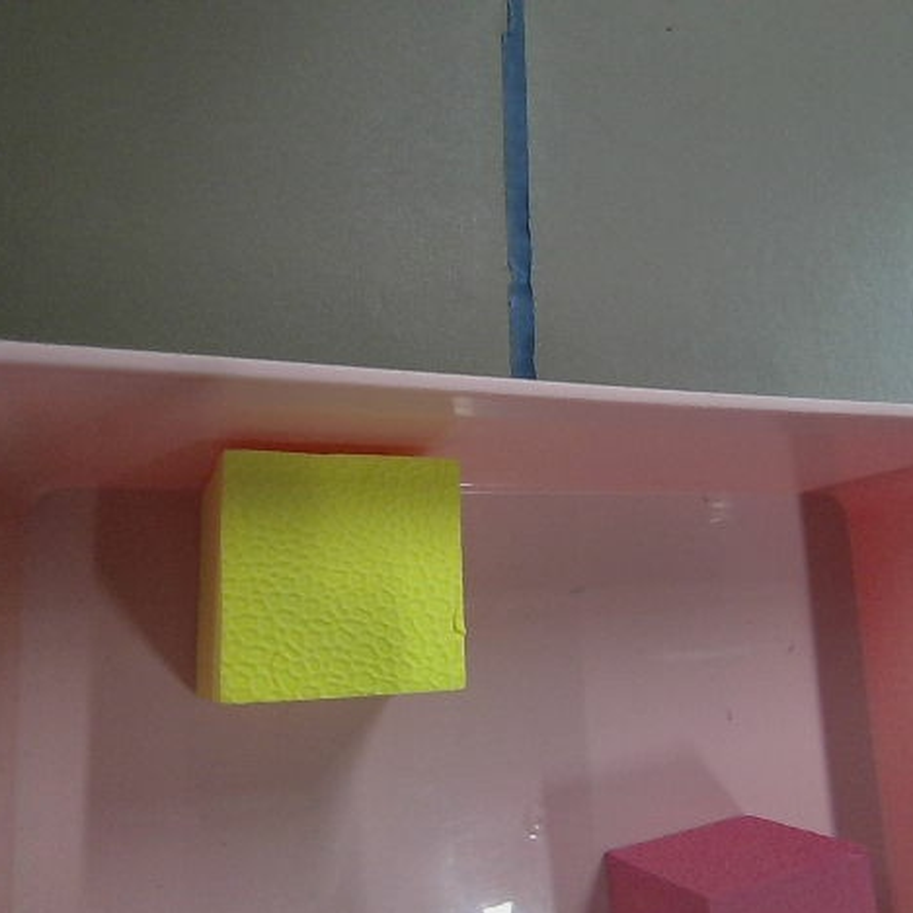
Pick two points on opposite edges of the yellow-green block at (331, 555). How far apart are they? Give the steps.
Actual size ~ 6.2 cm
Edges: (331, 453), (331, 699)
Size in the image = 699 - 453 = 246 px
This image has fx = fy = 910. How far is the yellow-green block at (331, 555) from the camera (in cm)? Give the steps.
Distance = focal length * actual size / size in the image = 910 * 6.2 / 246 = 22.9 cm
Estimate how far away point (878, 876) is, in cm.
35.6
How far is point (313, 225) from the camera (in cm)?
30.9
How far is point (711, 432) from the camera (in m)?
0.265
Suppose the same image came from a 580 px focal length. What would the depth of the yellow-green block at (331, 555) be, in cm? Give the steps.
Distance = focal length * actual size / size in the image = 580 * 6.2 / 246 = 14.6 cm
